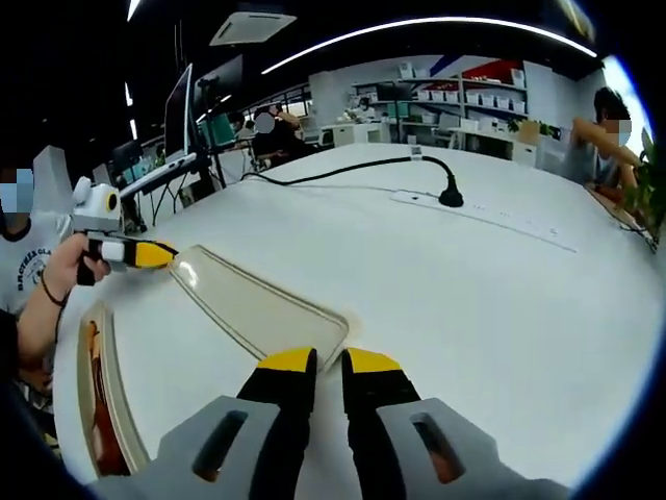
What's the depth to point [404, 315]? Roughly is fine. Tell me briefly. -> 14 centimetres or so.
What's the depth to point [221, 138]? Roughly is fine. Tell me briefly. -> 137 centimetres or so.
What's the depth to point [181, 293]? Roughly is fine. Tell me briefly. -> 19 centimetres or so.
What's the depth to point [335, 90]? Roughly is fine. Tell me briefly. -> 434 centimetres or so.
